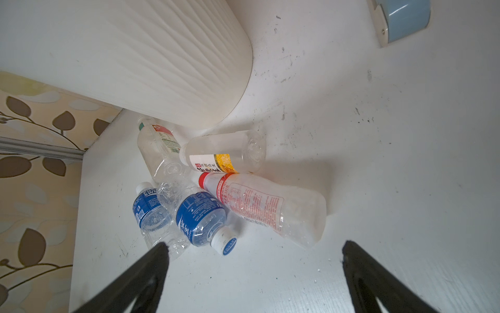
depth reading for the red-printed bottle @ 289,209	0.172 meters
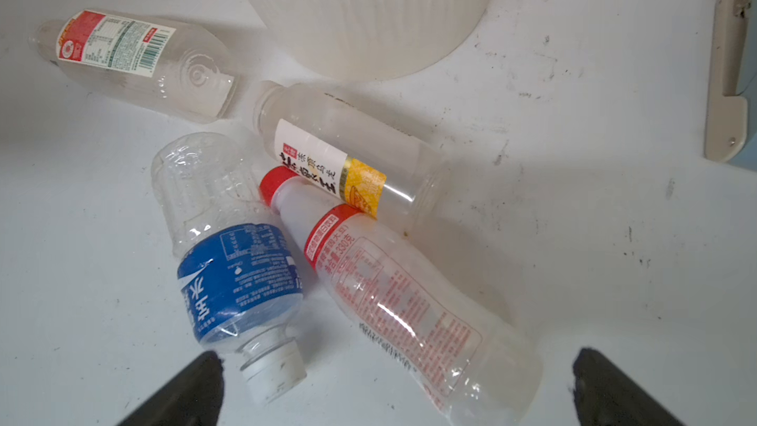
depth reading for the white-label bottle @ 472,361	0.167 meters
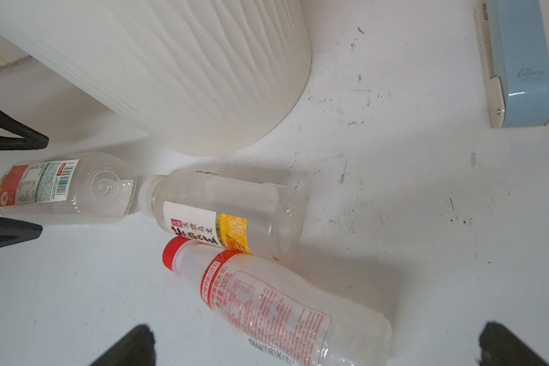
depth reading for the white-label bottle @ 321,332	0.201 meters
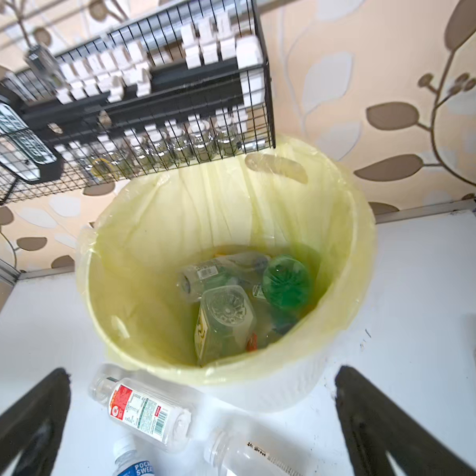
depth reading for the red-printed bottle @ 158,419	0.379 meters
